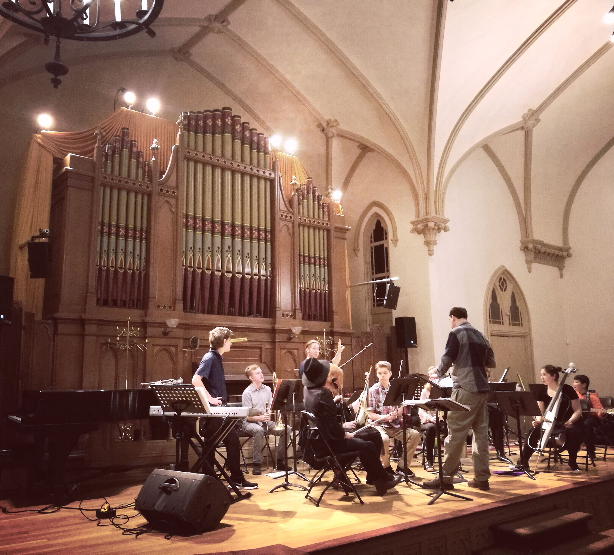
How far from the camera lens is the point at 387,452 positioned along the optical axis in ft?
20.5

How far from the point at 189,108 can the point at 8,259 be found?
5023mm

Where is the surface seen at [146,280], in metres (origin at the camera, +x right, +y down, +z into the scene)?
(-2.64, 0.05, 8.73)

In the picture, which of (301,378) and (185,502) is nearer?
(185,502)

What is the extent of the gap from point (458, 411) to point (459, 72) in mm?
7945

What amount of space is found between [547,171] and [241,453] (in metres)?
12.2

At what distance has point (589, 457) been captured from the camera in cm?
801

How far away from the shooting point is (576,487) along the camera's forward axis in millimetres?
5637

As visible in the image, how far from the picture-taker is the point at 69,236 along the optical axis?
26.6 ft

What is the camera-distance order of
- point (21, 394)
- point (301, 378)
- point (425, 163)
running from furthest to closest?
point (425, 163), point (21, 394), point (301, 378)

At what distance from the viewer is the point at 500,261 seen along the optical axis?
13938 millimetres

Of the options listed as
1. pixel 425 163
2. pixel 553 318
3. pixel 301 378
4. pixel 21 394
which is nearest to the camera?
pixel 301 378

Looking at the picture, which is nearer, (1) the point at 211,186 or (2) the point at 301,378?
(2) the point at 301,378

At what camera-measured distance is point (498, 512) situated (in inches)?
187

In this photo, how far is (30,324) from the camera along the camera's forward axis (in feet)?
24.3

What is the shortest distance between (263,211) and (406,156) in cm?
396

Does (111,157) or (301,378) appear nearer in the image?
(301,378)

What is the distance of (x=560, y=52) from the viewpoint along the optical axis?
37.1 feet

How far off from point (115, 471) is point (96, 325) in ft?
7.50

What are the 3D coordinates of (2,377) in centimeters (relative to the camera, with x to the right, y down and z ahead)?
(-404, 133, 701)

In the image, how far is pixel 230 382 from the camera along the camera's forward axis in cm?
892

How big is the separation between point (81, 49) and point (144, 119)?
184 cm

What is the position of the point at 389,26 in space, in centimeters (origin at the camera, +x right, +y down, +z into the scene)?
(159, -482, 1016)
